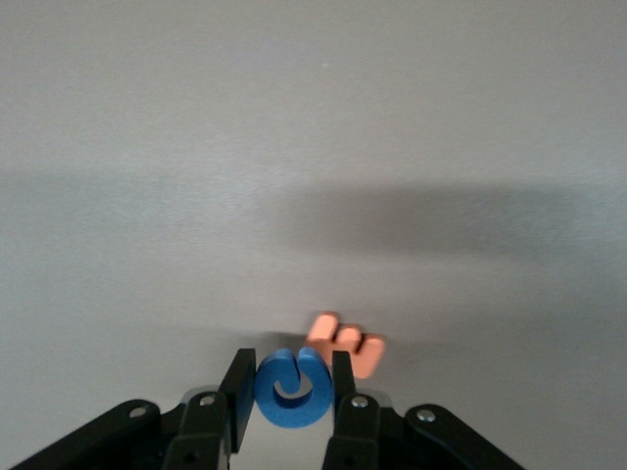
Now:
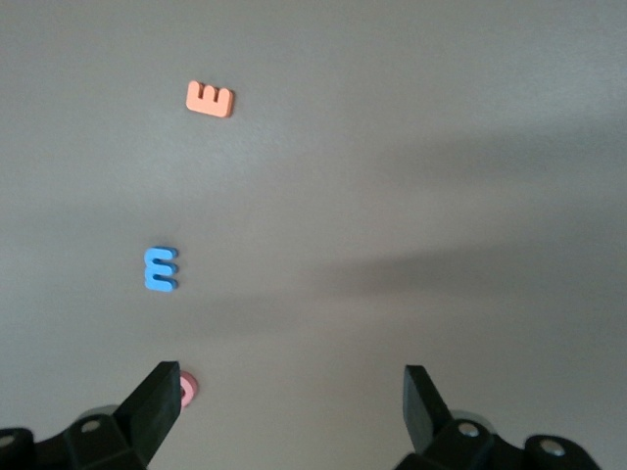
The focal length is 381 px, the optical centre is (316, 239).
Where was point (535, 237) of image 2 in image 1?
out of view
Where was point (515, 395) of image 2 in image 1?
out of view
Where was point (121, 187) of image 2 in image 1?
hidden
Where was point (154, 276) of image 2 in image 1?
out of view
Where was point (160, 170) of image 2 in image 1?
hidden
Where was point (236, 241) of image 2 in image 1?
out of view
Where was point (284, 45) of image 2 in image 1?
[484, 293]
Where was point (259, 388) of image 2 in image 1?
out of view
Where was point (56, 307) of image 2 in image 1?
out of view
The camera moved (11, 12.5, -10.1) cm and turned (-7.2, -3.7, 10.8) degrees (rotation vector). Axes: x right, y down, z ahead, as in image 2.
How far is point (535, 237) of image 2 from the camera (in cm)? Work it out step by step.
In image 1: out of view, so can't triangulate
Depth by eye ~ 27.6 cm
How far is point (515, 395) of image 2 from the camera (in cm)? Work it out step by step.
In image 1: out of view, so can't triangulate
Depth by eye ~ 30.6 cm
